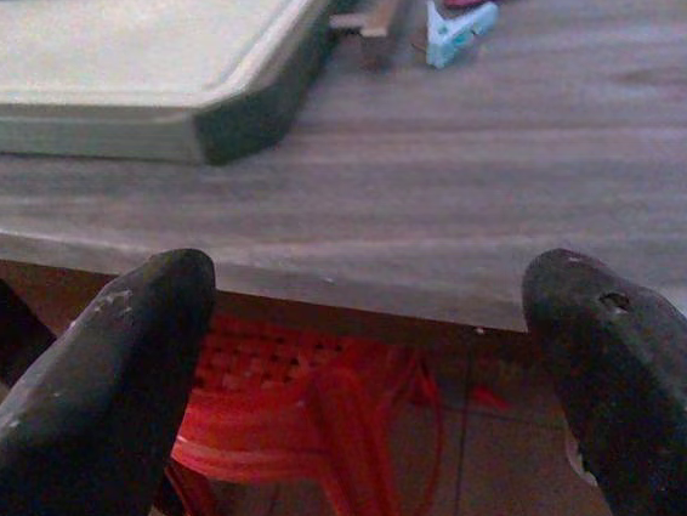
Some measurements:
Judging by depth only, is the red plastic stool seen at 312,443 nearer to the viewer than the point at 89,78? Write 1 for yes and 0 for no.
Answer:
0
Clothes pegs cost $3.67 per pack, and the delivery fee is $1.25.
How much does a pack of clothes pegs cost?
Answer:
$3.67 per pack
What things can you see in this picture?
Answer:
Table, pale board or tray, light blue clip, red plastic seat, tiled floor, black gripper fingers
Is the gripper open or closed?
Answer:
It is open.
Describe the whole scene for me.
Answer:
A robot gripper with two black fingers is held near the edge of a table with a greyish wood-grain top. On the table are a pale, flat object with a dark greenish side, a small light blue clip and a brown item. Below the table edge, a red plastic seat stands on a tiled floor.
